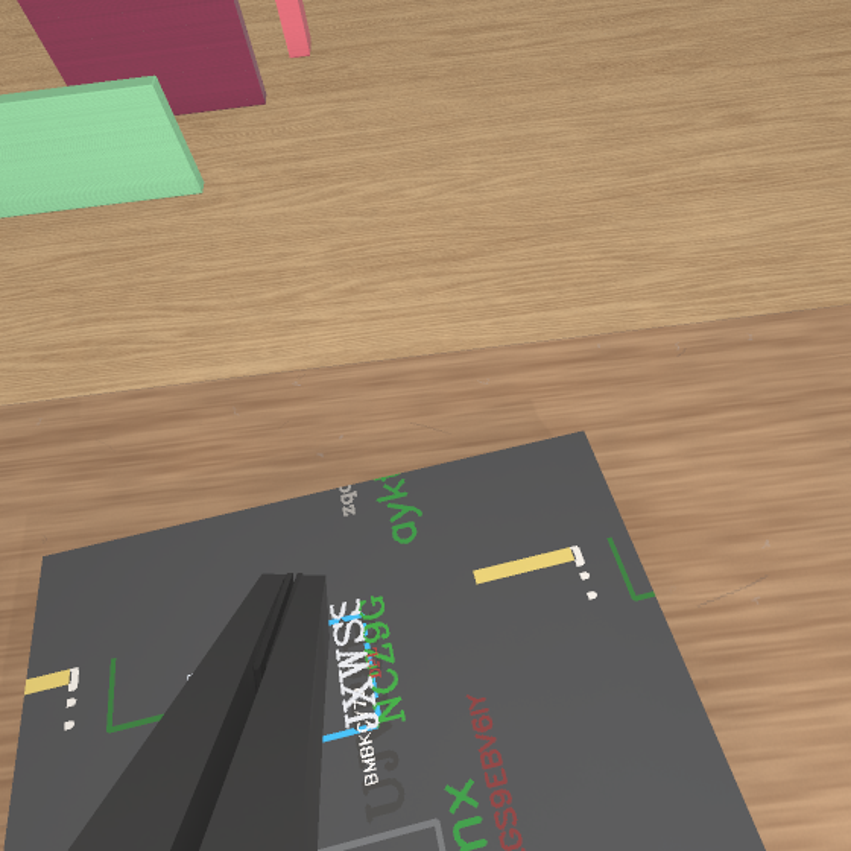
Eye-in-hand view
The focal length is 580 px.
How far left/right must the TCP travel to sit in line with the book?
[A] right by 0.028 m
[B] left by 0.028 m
A
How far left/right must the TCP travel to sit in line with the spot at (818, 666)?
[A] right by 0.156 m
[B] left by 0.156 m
A
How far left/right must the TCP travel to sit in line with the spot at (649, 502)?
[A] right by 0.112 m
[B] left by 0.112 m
A
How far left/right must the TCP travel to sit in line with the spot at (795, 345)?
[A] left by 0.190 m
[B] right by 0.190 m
B
